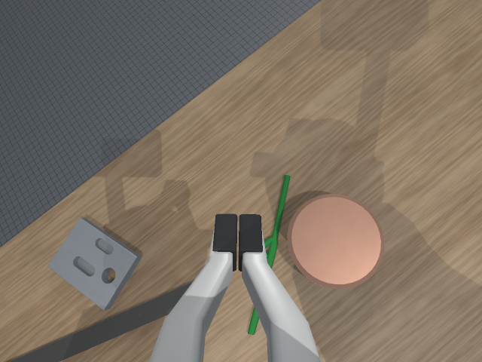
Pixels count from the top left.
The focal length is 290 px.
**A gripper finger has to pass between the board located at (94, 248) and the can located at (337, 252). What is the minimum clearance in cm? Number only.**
15.9

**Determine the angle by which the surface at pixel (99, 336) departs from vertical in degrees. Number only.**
90

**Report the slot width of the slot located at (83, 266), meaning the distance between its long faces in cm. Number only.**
1.1

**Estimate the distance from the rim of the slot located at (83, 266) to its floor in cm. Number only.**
0.7

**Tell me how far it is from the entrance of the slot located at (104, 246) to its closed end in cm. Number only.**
0.5

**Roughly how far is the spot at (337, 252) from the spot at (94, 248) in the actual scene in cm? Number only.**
25.4

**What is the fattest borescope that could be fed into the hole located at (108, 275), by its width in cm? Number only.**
1.6

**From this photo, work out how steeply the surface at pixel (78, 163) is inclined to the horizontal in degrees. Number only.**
0

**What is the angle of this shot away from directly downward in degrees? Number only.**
19

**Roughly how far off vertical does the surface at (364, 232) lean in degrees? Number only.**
90

